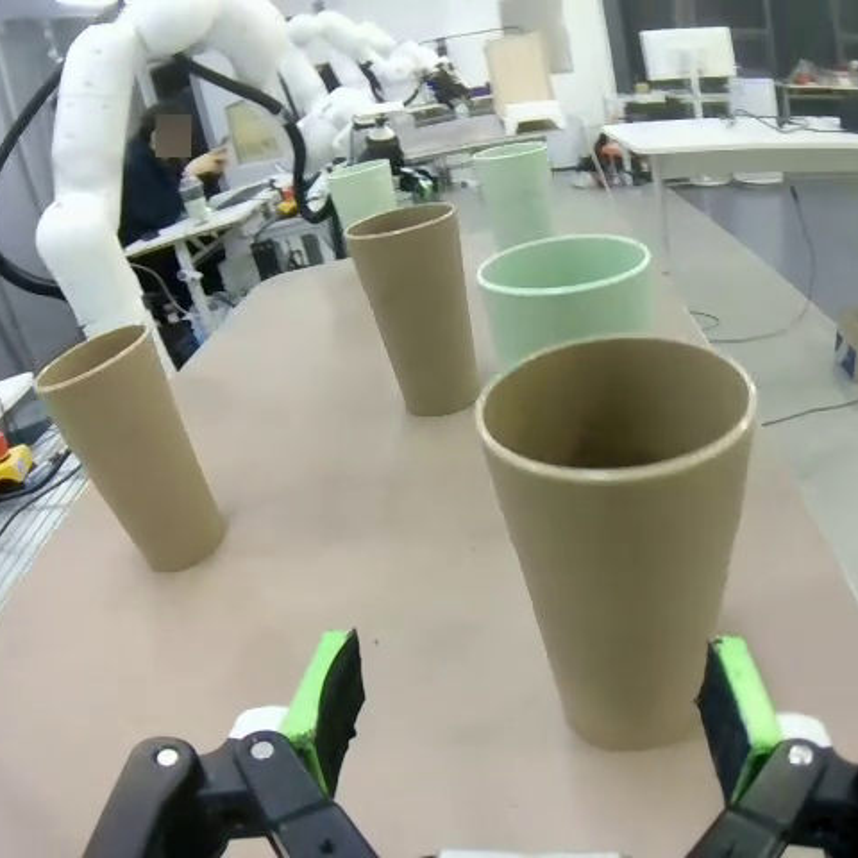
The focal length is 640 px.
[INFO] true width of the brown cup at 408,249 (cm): 7
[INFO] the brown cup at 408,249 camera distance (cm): 44
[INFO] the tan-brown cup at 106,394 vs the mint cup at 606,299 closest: mint cup
